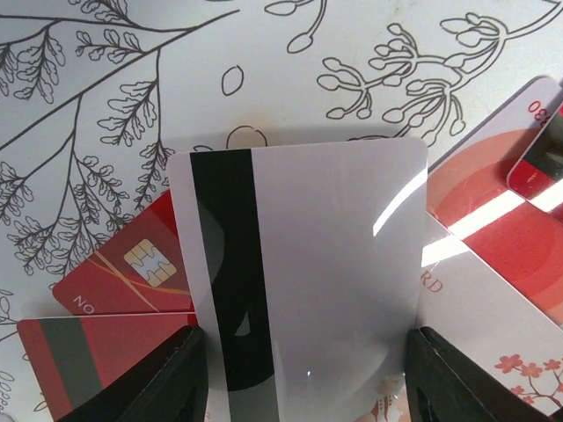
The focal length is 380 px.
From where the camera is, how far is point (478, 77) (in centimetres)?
7.5

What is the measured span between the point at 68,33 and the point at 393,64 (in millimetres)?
67

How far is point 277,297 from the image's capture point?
9.2 centimetres

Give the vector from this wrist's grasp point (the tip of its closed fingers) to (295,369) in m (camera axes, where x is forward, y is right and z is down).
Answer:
(0.004, -0.003, 0.007)

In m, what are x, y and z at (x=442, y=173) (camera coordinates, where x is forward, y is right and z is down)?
(0.082, 0.036, -0.008)

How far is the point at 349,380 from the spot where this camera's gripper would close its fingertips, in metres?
0.016

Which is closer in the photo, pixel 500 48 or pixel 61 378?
pixel 500 48

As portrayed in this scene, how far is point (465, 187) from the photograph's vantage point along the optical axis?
0.271 ft

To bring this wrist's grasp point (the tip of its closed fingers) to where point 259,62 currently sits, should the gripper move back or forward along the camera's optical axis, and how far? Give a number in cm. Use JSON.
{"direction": "back", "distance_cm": 1.7}

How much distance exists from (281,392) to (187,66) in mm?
84

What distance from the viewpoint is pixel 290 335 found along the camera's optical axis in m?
0.096

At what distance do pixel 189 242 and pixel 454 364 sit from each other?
6.1 cm

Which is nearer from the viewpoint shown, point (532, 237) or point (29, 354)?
point (532, 237)

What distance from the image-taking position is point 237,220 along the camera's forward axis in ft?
0.283

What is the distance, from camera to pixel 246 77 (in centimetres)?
7.9

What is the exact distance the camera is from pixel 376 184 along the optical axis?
83 mm

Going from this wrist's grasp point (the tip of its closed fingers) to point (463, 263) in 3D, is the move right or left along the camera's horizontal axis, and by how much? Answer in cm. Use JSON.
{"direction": "right", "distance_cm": 3.6}

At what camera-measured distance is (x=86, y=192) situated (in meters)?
0.091

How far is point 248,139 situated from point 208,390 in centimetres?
6.5

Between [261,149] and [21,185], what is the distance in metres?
0.058

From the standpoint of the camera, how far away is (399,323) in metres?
0.094

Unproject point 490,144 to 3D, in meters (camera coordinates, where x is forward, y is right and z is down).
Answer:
(0.079, 0.045, -0.014)

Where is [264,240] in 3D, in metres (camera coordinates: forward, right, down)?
(0.087, -0.004, 0.007)

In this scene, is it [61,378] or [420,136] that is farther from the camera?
[61,378]

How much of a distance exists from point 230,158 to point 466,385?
2.44 inches
